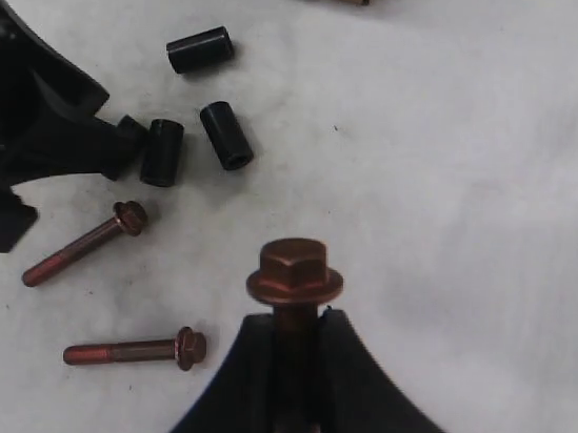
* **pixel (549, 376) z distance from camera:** 0.225 meters
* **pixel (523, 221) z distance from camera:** 0.232 meters
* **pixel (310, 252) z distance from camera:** 0.099 meters
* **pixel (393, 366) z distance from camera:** 0.236 meters
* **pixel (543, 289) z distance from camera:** 0.228 meters
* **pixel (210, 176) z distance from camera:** 0.264 meters
